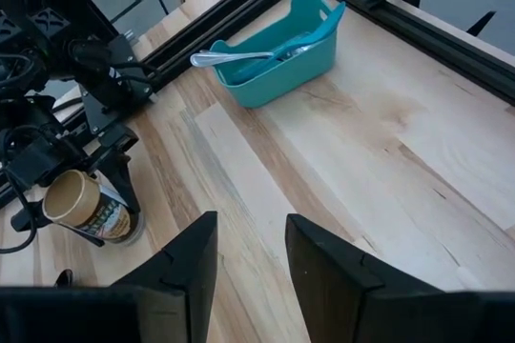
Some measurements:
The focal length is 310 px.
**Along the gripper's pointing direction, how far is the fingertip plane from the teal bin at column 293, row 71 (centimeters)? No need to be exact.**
30 cm

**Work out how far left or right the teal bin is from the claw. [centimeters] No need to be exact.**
7 cm to the right

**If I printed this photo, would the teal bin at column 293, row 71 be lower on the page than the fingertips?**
no

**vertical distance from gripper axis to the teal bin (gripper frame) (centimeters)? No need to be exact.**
4 cm up

